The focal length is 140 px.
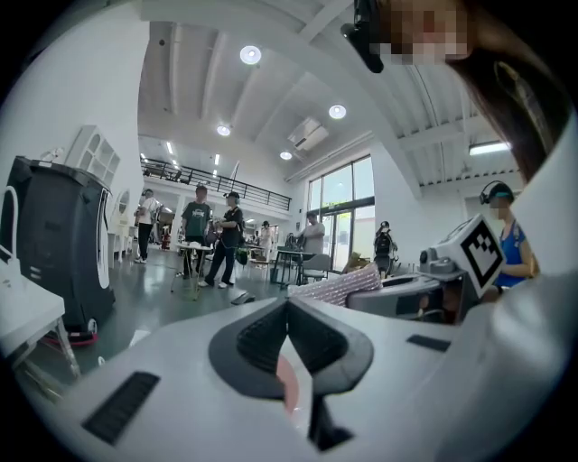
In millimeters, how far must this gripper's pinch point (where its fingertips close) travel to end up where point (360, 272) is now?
87

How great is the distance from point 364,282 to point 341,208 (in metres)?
5.31

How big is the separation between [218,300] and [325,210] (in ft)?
16.84

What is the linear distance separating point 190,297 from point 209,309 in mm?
387

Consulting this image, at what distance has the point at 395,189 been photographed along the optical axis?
313.5cm

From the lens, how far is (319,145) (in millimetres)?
5517

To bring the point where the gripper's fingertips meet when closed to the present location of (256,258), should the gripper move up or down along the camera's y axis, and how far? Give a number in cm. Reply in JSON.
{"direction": "down", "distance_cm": 57.3}

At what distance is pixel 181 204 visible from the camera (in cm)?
455.4

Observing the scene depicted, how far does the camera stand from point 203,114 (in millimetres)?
4351

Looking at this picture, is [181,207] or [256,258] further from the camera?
[181,207]

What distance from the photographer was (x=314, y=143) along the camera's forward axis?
4.99m

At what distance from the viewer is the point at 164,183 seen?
13.648 feet

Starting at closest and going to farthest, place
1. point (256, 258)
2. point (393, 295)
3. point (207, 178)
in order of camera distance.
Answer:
point (393, 295) → point (256, 258) → point (207, 178)

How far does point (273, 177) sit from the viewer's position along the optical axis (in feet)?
22.68

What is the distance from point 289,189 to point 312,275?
6.11 m

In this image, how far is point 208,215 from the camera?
7.597 ft

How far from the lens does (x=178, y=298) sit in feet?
4.24

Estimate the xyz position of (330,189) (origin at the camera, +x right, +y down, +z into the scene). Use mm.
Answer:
(1886, -1760, 5602)

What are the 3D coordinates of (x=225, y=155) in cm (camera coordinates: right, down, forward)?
(-286.4, -347.0, 551.1)

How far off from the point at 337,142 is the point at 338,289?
6067 millimetres

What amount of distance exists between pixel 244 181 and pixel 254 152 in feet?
5.37

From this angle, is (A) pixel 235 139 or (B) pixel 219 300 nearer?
(B) pixel 219 300

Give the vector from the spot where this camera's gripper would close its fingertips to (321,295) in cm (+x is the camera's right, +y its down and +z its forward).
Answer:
(3.0, 2.0, 3.2)

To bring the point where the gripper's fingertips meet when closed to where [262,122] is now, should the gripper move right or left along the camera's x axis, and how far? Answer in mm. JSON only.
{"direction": "left", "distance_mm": 1073}

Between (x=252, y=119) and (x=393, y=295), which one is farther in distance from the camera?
(x=252, y=119)

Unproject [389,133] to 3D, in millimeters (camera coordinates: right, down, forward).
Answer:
(1416, -1353, 1376)

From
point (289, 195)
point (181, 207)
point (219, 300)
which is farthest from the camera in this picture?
point (289, 195)
